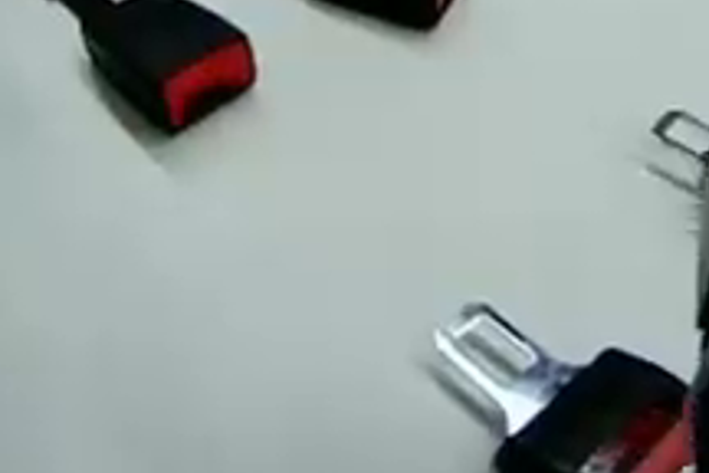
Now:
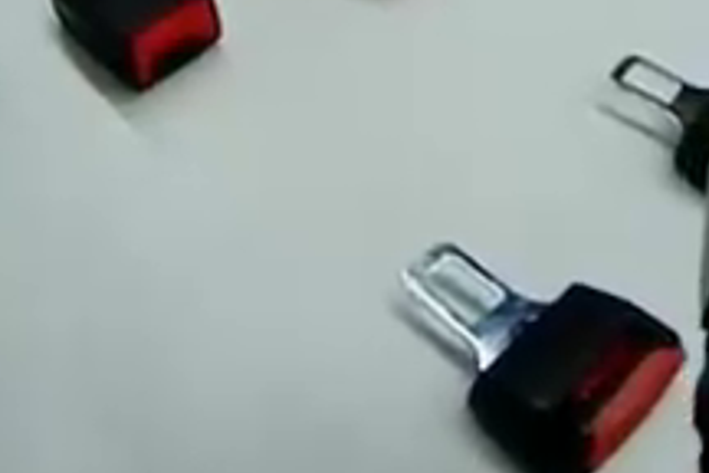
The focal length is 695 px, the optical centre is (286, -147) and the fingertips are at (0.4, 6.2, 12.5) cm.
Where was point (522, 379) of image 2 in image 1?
[550, 443]
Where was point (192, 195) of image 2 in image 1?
[221, 242]
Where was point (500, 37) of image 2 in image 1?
[540, 86]
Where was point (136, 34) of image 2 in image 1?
[168, 77]
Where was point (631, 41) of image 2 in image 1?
[674, 96]
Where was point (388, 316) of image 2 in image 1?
[417, 374]
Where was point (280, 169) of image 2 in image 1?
[313, 219]
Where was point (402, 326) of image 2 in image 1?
[430, 385]
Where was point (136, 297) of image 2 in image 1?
[160, 342]
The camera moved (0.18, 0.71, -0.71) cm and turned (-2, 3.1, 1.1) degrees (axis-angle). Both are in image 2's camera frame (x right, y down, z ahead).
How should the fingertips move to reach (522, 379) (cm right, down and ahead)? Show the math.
Same point in image 1: (550, 443)
Lens distortion: too large to triangulate
Estimated depth ≈ 12.7 cm
Right of the camera ≈ 5.8 cm
Down from the camera ≈ 12.9 cm
Offset = (right, down, depth) - fingertips = (5.8, 12.9, 12.7) - (0.4, 6.2, 12.5) = (5.4, 6.7, 0.2) cm
Between the fingers? no
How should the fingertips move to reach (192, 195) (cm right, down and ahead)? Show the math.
Same point in image 1: (221, 242)
Lens distortion: too large to triangulate
Estimated depth ≈ 22.1 cm
Right of the camera ≈ -3.3 cm
Down from the camera ≈ 12.0 cm
Offset = (right, down, depth) - fingertips = (-3.3, 12.0, 22.1) - (0.4, 6.2, 12.5) = (-3.7, 5.8, 9.6) cm
Between the fingers? no
